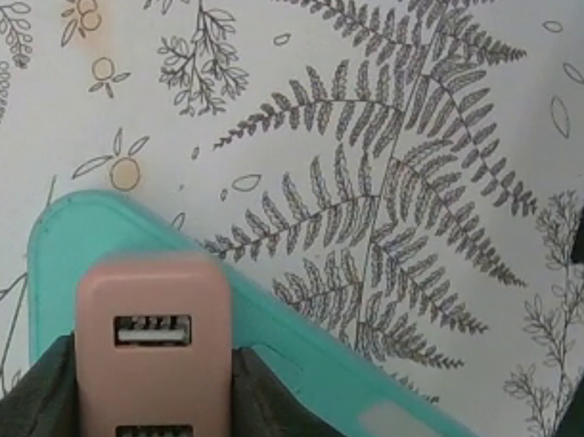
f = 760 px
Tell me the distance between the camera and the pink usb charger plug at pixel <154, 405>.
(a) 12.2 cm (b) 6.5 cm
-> (a) 12.2 cm
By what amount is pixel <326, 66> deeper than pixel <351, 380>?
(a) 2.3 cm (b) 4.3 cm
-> (b) 4.3 cm
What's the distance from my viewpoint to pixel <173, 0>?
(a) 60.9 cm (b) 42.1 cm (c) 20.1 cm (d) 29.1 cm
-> (c) 20.1 cm
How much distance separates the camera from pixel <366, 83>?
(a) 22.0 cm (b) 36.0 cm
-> (a) 22.0 cm
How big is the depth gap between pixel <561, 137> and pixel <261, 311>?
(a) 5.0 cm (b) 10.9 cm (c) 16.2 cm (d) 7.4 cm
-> (d) 7.4 cm
